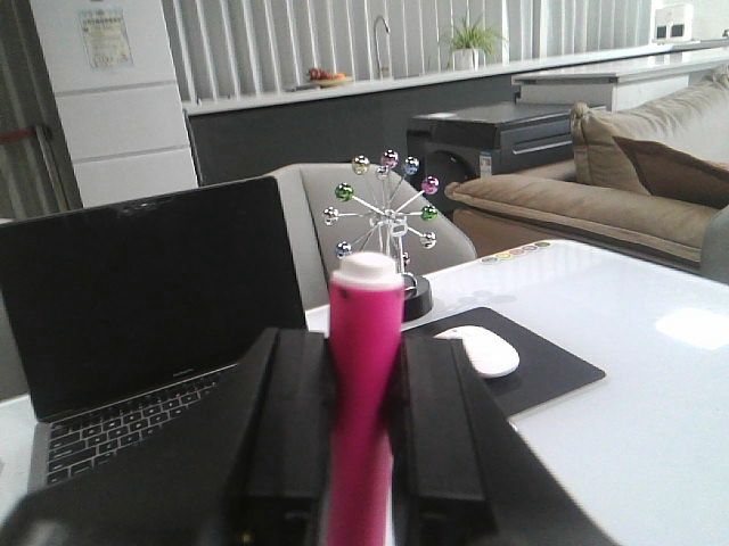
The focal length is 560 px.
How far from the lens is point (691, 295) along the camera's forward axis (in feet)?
2.347

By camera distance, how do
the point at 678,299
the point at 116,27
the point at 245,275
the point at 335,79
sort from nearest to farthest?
the point at 245,275, the point at 678,299, the point at 116,27, the point at 335,79

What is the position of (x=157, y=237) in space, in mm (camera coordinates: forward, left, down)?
(607, 225, -12)

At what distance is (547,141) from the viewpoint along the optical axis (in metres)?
1.949

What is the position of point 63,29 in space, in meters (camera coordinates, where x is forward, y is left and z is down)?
(2.582, 1.385, -1.005)

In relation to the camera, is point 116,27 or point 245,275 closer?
point 245,275

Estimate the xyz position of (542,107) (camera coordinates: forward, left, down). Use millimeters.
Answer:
(2215, -700, -554)

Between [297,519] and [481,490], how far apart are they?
0.024 meters

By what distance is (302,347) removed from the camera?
11.1cm

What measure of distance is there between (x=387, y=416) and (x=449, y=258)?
2.792 feet

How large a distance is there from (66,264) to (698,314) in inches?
27.81

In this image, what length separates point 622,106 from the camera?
6.789 ft

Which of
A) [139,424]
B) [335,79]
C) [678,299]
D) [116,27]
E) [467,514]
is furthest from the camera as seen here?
[335,79]

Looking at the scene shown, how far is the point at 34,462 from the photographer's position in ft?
1.675

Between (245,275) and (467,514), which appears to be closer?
(467,514)

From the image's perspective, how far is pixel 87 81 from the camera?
2673mm

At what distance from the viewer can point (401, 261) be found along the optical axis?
74.9 cm

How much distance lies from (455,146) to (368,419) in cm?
200.9

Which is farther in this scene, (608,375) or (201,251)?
(201,251)

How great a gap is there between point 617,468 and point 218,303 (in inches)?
17.02

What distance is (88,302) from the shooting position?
0.584 m

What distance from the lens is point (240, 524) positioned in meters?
0.073

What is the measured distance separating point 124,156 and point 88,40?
0.550 m
